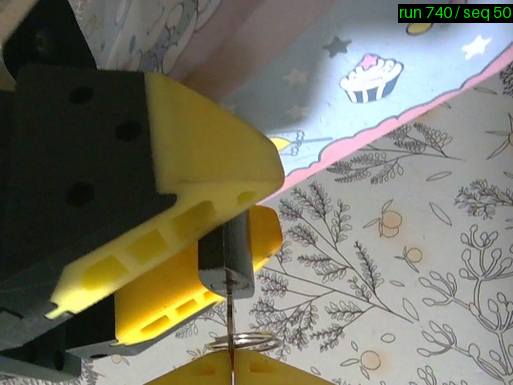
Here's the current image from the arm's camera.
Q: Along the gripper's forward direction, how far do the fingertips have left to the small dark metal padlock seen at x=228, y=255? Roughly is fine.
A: 13 mm
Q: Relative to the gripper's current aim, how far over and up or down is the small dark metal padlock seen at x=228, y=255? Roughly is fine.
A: left: 1 mm, up: 25 mm
